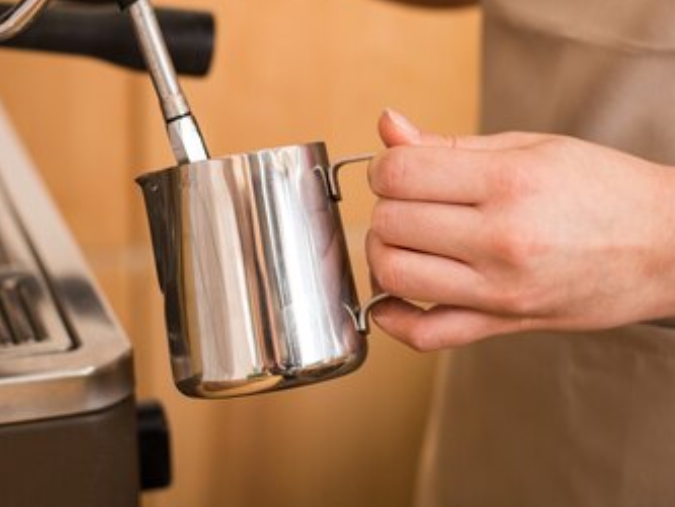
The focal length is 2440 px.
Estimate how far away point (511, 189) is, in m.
1.007
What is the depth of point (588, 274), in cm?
102.6
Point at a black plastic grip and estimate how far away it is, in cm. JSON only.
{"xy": [110, 35], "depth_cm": 118.8}
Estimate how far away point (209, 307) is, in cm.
97.1
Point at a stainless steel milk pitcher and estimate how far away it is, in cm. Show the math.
Location: (254, 270)
Endpoints: (234, 155), (276, 388)
Size in pixels = √((276 - 234)² + (388 - 155)²) = 237 px
Actual size ≈ 9.4 cm
Depth = focal length × actual size / size in pixels = 2440 × 9.4 / 237 = 96.8 cm
